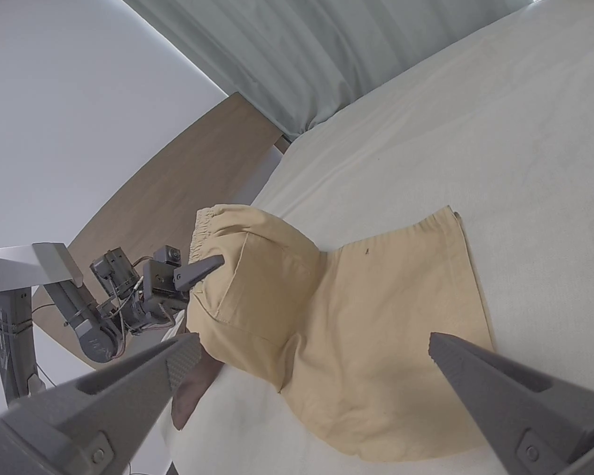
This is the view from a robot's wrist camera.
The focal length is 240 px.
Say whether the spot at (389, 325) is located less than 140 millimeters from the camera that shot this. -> no
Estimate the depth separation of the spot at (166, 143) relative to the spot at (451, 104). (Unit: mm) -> approximately 641 millimeters
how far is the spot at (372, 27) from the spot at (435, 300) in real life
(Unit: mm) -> approximately 1139 millimeters
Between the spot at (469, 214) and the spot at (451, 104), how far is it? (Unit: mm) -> approximately 344 millimeters
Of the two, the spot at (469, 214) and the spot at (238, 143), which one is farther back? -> the spot at (238, 143)
